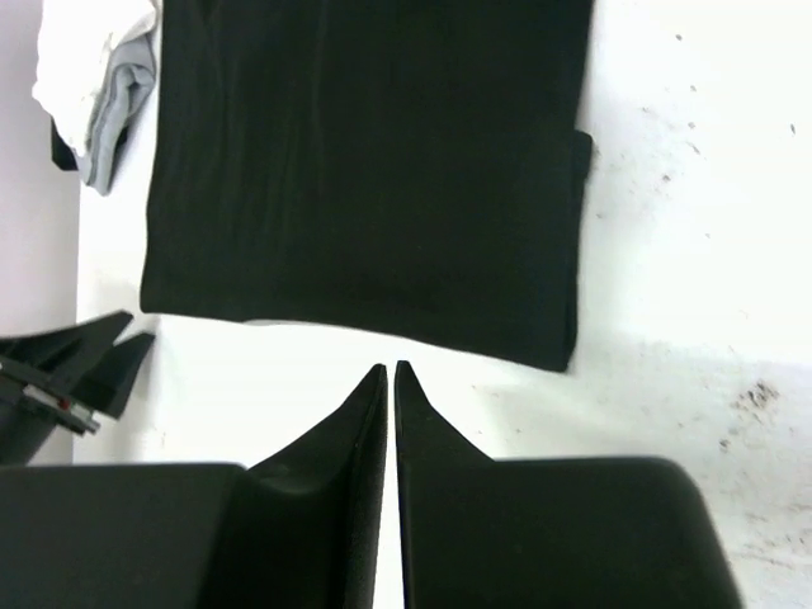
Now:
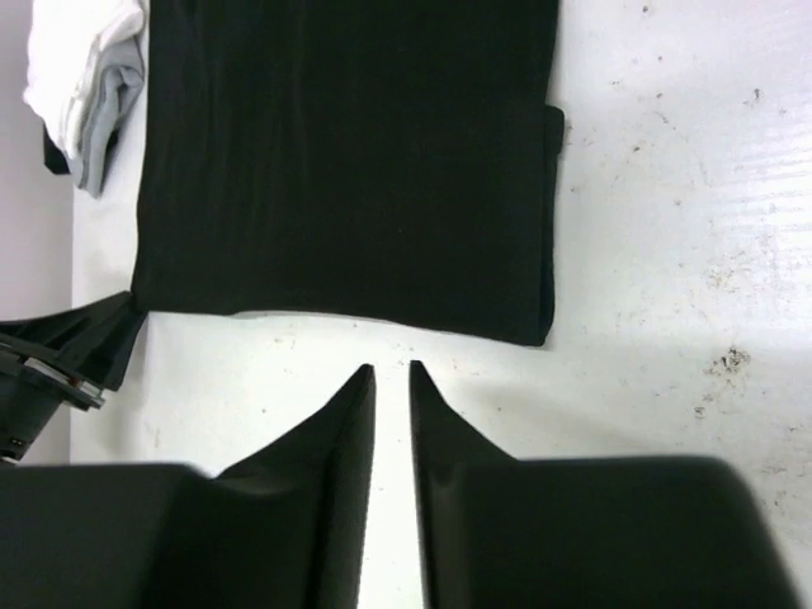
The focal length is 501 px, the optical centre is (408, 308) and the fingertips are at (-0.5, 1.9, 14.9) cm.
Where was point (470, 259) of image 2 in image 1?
[492, 280]
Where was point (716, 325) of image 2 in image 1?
[743, 359]
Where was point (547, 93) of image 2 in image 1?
[576, 117]
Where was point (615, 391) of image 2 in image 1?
[638, 419]
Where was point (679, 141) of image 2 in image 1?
[711, 171]
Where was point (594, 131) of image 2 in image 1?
[622, 157]
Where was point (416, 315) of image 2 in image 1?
[436, 333]
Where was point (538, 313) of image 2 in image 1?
[563, 338]
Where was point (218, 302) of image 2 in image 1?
[231, 308]
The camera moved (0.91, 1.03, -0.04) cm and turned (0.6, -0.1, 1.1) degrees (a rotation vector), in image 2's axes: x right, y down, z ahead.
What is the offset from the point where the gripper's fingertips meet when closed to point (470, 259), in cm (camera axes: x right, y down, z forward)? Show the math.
Same point in image 1: (492, 280)
Lens distortion: small
Without the rotation = (492, 280) rotated by (-0.6, 0.1, -1.1) degrees = (492, 284)
Shift in y = 284 − 259 = 25 px
Pixels from centre = 284 − 308 = -24 px
Depth = (focal length × move down − pixels from centre × move ahead) / shift = (501 × 1.03 − (-24) × (-0.04)) / 25 = (516.03 − 0.96) / 25 = 515.07 / 25 = 20.6 cm
Right of the camera = (x − centre x) × depth / focal length = (470 − 408) × 20.6 / 501 = 2.5 cm
Down from the camera = (y − centre y) × depth / focal length = (259 − 308) × 20.6 / 501 = -2.0 cm
Offset = (right, down, depth) − fingertips = (2.5, -2.0, 20.6) − (-0.5, 1.9, 14.9) = (3.0, -3.9, 5.7) cm
Between the fingers? no
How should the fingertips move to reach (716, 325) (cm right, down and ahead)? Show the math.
Same point in image 1: (743, 359)
Lens distortion: small
Without the rotation = (743, 359) rotated by (-0.6, 0.1, -1.1) degrees = (746, 358)
Shift in y = 358 − 325 = 33 px
Pixels from centre = 358 − 308 = 50 px
Depth = (focal length × move down − pixels from centre × move ahead) / shift = (501 × 1.03 − 50 × (-0.04)) / 33 = (516.03 − (-2)) / 33 = 518.03 / 33 = 15.7 cm
Right of the camera ≈ 9.8 cm
Down from the camera ≈ 0.5 cm
Offset = (right, down, depth) − fingertips = (9.8, 0.5, 15.7) − (-0.5, 1.9, 14.9) = (10.3, -1.4, 0.8) cm
Between the fingers? no
